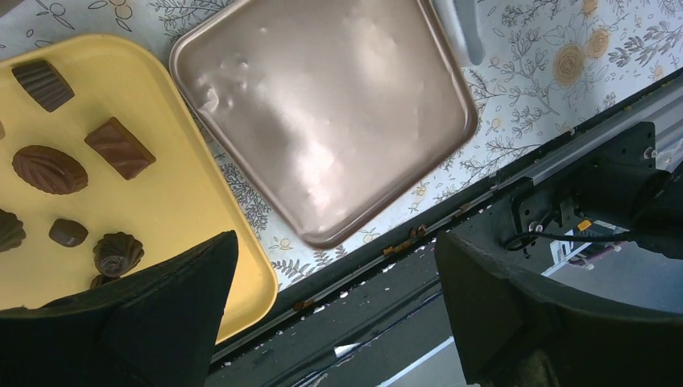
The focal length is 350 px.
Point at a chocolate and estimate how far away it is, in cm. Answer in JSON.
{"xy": [49, 169], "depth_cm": 20.0}
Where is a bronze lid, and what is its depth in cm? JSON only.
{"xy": [322, 121], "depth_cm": 26.4}
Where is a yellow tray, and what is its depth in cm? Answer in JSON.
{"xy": [185, 210], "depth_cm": 24.6}
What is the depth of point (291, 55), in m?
0.243
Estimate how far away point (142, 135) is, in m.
0.224
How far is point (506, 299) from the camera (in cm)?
8.8
